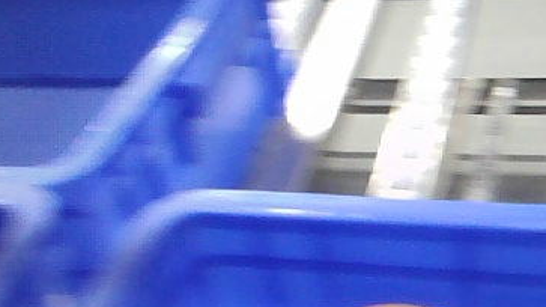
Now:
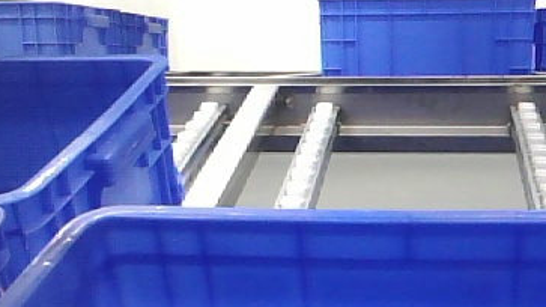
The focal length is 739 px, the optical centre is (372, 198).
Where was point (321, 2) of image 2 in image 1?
out of view
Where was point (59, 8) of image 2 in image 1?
out of view
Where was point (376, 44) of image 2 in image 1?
out of view
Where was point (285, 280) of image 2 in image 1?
[440, 294]
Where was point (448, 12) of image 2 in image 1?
out of view
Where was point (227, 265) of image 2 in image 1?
[359, 273]
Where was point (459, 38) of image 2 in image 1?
out of view
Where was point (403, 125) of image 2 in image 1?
out of view
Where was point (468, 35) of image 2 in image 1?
out of view
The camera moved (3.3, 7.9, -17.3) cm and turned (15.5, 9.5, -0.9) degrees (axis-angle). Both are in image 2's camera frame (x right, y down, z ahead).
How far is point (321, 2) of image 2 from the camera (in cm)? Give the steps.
Match in image 1: out of view, so can't triangulate
Depth ≈ 146.5 cm
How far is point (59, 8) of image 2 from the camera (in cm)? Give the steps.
Match in image 1: out of view, so can't triangulate
Depth ≈ 150.8 cm
